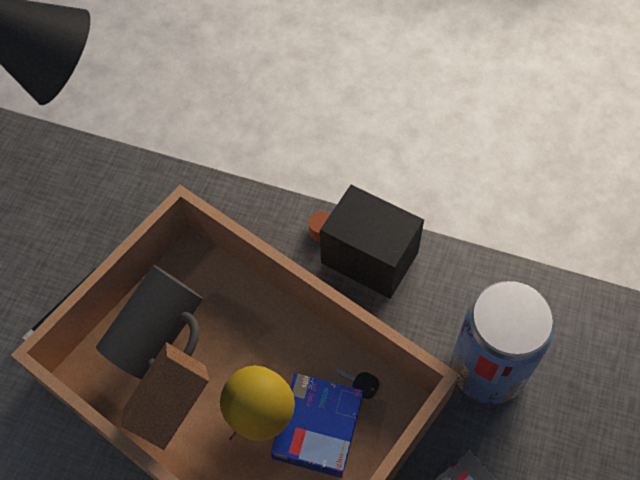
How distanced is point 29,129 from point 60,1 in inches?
46.92

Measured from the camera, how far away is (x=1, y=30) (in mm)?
764

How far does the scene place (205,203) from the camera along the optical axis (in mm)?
912

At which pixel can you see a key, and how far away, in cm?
(362, 382), 87.9 cm

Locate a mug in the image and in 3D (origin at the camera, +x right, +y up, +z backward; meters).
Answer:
[151, 323], at (-0.173, -0.086, -0.827)

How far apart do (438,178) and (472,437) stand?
1034 millimetres

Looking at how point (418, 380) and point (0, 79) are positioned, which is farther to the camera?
point (0, 79)

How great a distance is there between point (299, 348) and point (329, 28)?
52.03 inches

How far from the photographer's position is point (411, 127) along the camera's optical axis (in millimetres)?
1891

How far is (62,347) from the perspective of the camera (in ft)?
2.898

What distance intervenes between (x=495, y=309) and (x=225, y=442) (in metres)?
0.318

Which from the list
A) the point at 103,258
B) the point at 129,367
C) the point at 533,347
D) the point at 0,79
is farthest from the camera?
the point at 0,79

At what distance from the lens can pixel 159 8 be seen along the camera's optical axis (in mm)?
2091

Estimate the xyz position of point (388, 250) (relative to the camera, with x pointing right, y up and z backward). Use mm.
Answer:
(74, -11, -872)

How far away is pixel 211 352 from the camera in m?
0.902

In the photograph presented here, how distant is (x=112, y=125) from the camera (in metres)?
1.911

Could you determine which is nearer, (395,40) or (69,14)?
(69,14)

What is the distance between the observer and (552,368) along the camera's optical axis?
2.914ft

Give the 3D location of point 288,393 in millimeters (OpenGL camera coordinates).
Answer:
(-31, -153, -800)
